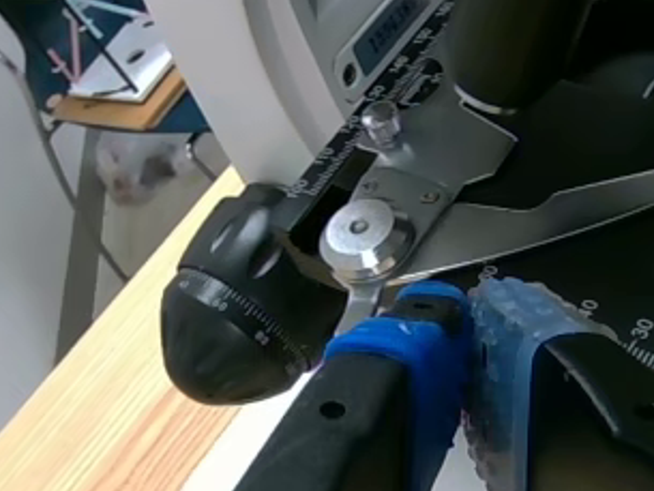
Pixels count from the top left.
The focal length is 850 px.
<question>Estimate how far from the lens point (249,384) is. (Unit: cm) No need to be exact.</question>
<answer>24 cm</answer>
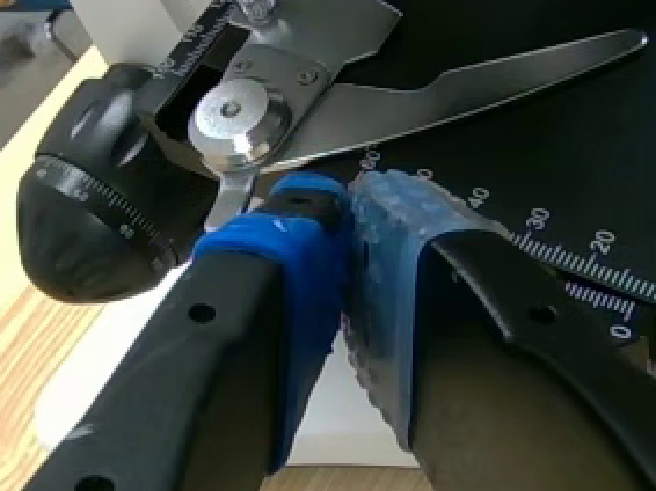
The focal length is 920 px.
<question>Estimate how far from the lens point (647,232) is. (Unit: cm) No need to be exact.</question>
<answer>13 cm</answer>
